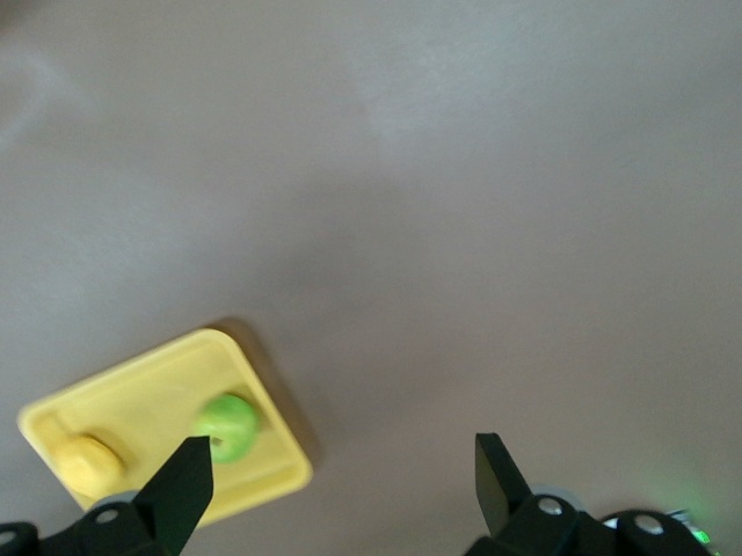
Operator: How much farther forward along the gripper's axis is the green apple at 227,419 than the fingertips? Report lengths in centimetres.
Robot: 37.2
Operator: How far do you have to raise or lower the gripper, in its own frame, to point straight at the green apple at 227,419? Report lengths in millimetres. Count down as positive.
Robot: 157
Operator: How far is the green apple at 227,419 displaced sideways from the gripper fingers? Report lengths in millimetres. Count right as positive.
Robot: -165
